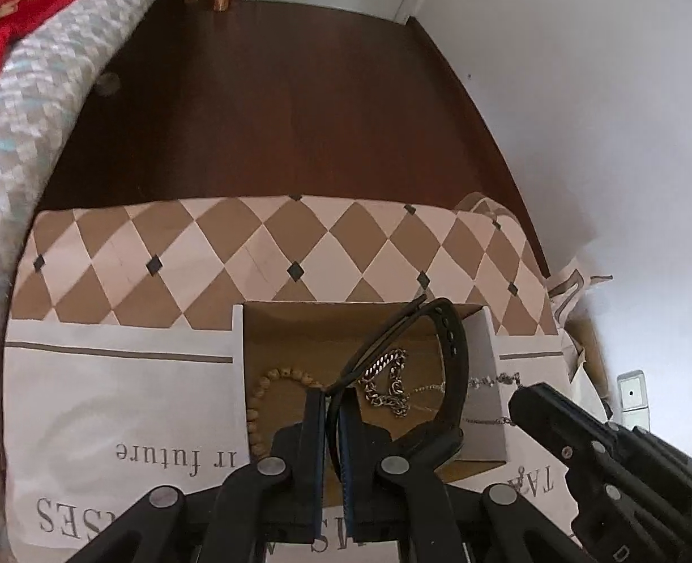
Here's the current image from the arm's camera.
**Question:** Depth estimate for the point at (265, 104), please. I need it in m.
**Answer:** 1.020

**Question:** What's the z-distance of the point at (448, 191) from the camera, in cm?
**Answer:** 108.4

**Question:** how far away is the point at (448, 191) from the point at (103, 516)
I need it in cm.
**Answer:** 115.3

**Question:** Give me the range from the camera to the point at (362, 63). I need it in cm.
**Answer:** 129.5

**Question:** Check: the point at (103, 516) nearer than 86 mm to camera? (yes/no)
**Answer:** No.

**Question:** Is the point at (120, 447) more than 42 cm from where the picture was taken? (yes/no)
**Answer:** No.

